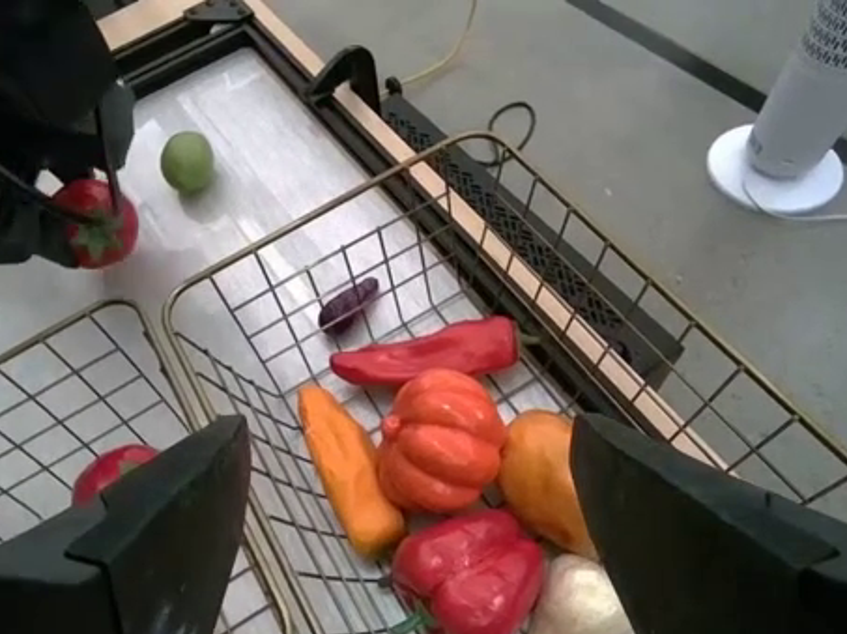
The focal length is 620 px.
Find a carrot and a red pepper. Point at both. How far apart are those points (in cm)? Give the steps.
Carrot: pixel (337, 440), depth ≈ 38.4 cm
Red pepper: pixel (470, 560), depth ≈ 30.8 cm
Gap in the image plane ≈ 8.4 cm
Depth gap = 38.4 - 30.8 = 7.6 cm
Straight-line distance = √(gap in the image plane² + depth gap²) = √(8.4² + 7.6²) = 11.3 cm
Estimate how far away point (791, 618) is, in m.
0.061
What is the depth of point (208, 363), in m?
0.461
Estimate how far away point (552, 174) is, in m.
1.634
